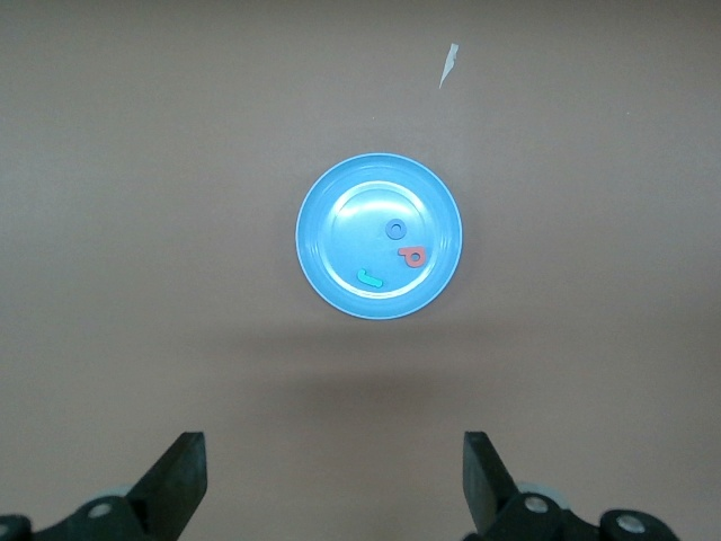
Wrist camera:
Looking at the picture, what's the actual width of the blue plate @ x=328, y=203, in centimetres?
20.0 cm or so.
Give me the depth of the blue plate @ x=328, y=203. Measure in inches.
Looks like 21.0 in.
